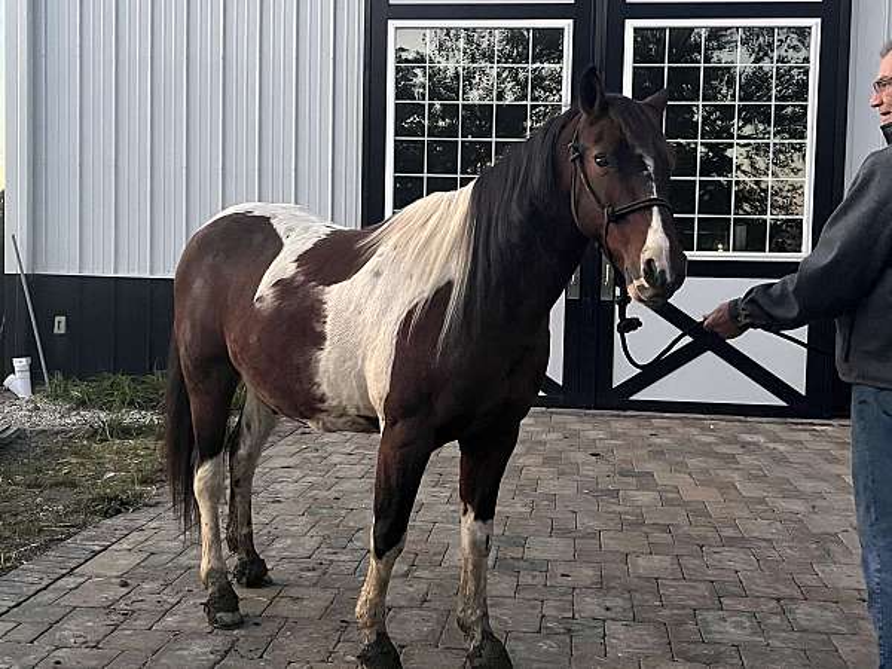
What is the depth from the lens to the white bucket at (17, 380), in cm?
827.3
